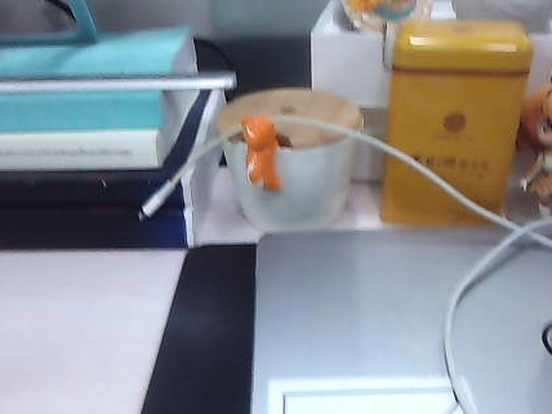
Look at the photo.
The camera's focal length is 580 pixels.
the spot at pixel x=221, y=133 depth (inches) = 16
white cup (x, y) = x=285, y=181
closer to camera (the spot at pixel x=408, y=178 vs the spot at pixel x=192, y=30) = spot at pixel x=408, y=178
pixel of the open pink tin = Open pink tin not found
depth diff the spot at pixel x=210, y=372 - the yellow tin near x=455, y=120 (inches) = -3
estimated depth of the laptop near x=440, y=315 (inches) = 12
